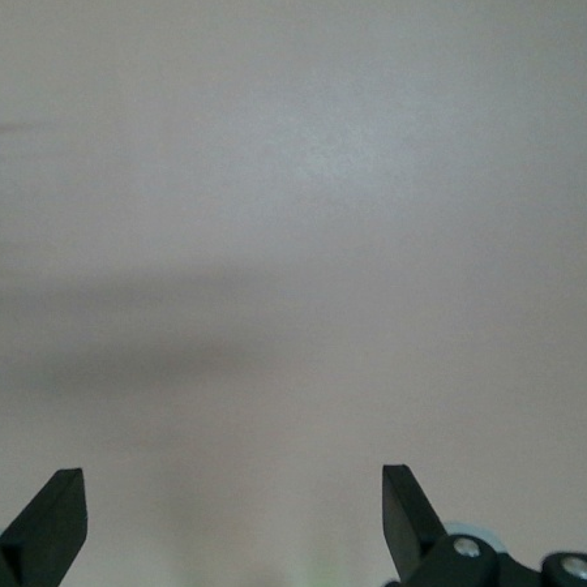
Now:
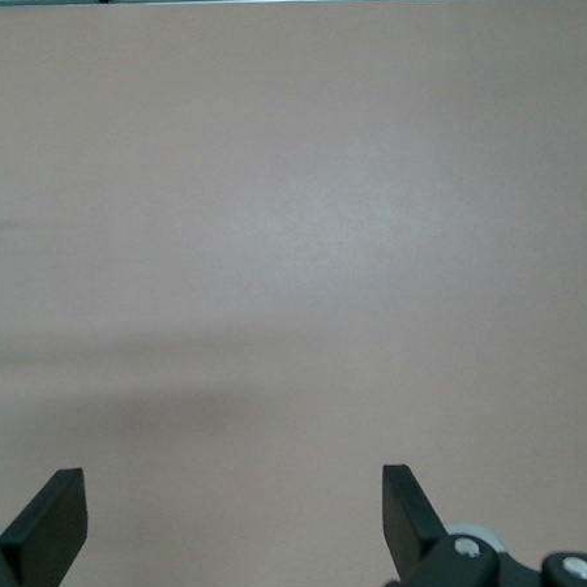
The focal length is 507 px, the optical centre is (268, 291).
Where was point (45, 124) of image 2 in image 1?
[45, 14]
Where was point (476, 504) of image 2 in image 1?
[497, 395]
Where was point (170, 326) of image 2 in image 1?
[190, 228]
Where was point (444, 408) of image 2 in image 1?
[467, 304]
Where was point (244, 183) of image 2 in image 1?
[261, 73]
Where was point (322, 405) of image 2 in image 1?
[346, 302]
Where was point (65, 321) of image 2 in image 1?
[84, 226]
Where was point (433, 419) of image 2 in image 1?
[456, 314]
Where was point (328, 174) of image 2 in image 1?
[349, 60]
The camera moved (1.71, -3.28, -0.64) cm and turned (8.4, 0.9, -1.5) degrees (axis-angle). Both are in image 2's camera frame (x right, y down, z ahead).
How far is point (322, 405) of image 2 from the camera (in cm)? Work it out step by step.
Same point in image 1: (346, 302)
Lens distortion: small
Without the rotation = (346, 302) rotated by (-8.4, -0.9, 1.5) degrees = (338, 379)
Parallax in y = 379 − 405 = -26 px
Pixels from centre = 379 − 291 = 88 px
Depth = (focal length × move down − pixels from centre × move ahead) ÷ parallax = (507 × (-3.28) − 88 × (-0.64)) ÷ (-26) = (-1662.96 − (-56.32)) ÷ (-26) = -1606.64 ÷ (-26) = 61.8 cm
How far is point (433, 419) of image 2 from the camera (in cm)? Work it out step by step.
Same point in image 1: (456, 314)
Lens distortion: small
Without the rotation = (456, 314) rotated by (-8.4, -0.9, 1.5) degrees = (449, 394)
Parallax in y = 394 − 419 = -25 px
Pixels from centre = 394 − 291 = 103 px
Depth = (focal length × move down − pixels from centre × move ahead) ÷ parallax = (507 × (-3.28) − 103 × (-0.64)) ÷ (-25) = (-1662.96 − (-65.92)) ÷ (-25) = -1597.04 ÷ (-25) = 63.9 cm
